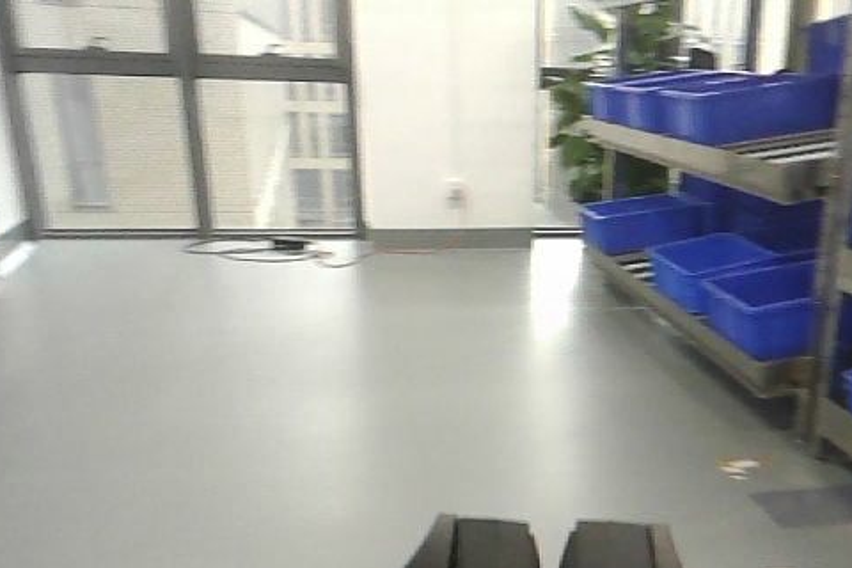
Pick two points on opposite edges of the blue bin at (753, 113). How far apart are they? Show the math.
True span ~ 15.7 cm
Edge pixels: (749, 82), (757, 136)
Span in pixels = sqrt((757 - 749)**2 + (136 - 82)**2) = 55 px
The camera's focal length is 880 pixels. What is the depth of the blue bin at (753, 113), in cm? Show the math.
Depth = focal length * true span / span in pixels = 880 * 15.7 / 55 = 251.2 cm
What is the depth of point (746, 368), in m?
2.398
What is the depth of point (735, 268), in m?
2.777
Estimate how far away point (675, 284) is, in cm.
282.0
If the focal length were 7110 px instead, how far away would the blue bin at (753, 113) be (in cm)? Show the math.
Depth = focal length * true span / span in pixels = 7110 * 15.7 / 55 = 2029.6 cm
